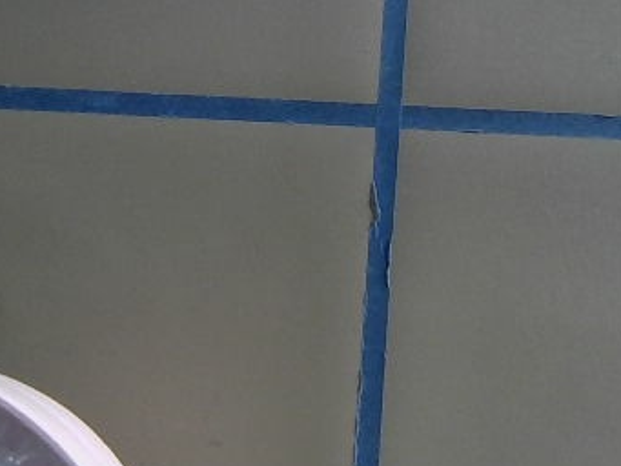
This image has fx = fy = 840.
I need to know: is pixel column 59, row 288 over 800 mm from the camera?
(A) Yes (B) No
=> (B)
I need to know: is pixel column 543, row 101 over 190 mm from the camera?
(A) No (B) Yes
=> (B)
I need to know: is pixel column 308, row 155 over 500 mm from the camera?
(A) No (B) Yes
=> (A)
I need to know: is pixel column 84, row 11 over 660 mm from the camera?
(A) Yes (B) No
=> (B)
